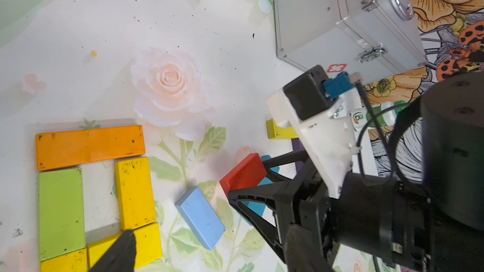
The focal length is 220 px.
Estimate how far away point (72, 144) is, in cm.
19.2
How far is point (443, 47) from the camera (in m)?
0.540
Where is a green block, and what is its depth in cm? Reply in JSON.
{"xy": [61, 213], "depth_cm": 17.6}
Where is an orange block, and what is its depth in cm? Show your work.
Pixel: (89, 147)
Opposite edges: (87, 130), (91, 162)
Span in the image = √((91 − 87)² + (162 − 130)²) = 32 px
True span ≈ 2.8 cm
Distance = focal length × true span / span in the image = 220 × 2.8 / 32 = 19.2 cm
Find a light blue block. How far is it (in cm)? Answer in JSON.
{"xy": [199, 216], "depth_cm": 24.0}
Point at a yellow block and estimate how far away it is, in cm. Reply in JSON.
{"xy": [135, 193], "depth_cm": 21.0}
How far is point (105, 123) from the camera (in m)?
0.223
